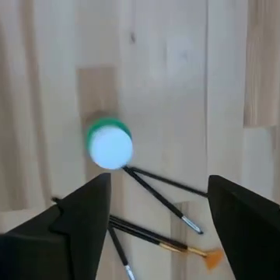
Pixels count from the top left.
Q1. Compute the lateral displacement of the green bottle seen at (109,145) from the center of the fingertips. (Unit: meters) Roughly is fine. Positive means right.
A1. -0.03

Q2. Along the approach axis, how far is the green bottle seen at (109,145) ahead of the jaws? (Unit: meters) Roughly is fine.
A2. 0.05

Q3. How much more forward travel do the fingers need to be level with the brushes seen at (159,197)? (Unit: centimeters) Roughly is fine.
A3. 14

